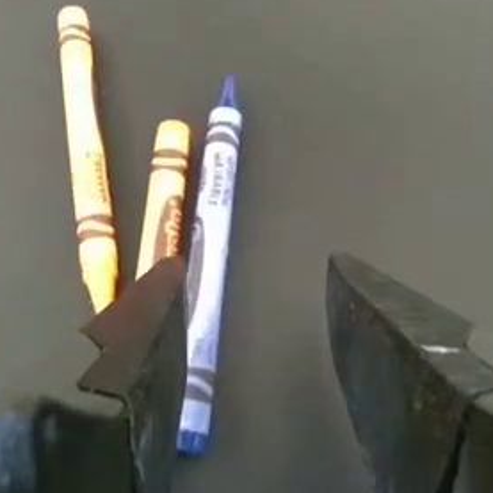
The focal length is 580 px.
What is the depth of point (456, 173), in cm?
15.1
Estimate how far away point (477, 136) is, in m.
0.155
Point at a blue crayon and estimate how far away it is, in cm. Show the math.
Position in the image: (205, 258)
Edge pixels: (188, 455), (227, 78)
Size in the image = √((227 - 188)² + (455 - 78)²) = 379 px
True size ≈ 9.2 cm
Distance = focal length × true size / size in the image = 580 × 9.2 / 379 = 14.1 cm
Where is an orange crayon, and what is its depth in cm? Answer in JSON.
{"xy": [162, 194], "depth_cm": 13.7}
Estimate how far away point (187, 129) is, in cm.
14.9
